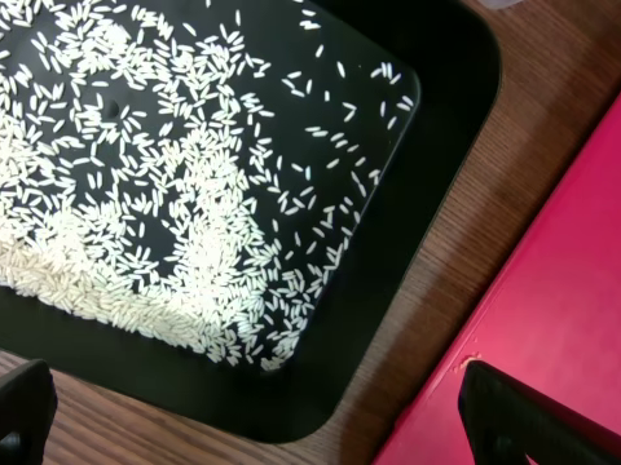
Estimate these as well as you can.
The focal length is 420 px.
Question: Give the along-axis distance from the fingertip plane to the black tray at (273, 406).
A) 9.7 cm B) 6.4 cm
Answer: B

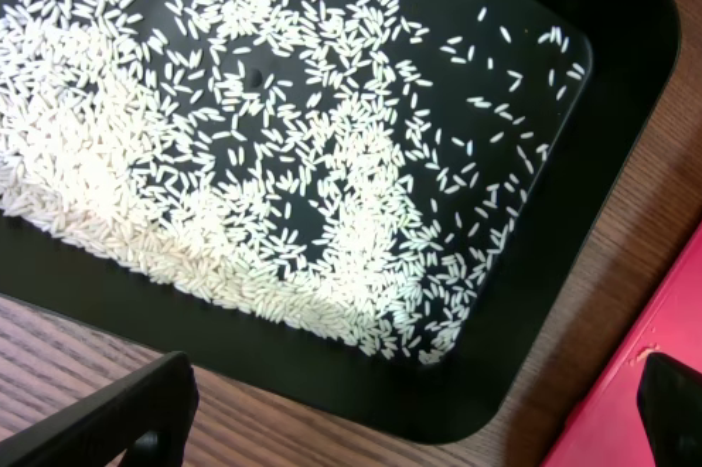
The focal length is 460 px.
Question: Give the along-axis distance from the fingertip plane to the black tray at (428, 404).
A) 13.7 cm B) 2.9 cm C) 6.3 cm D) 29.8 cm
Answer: C

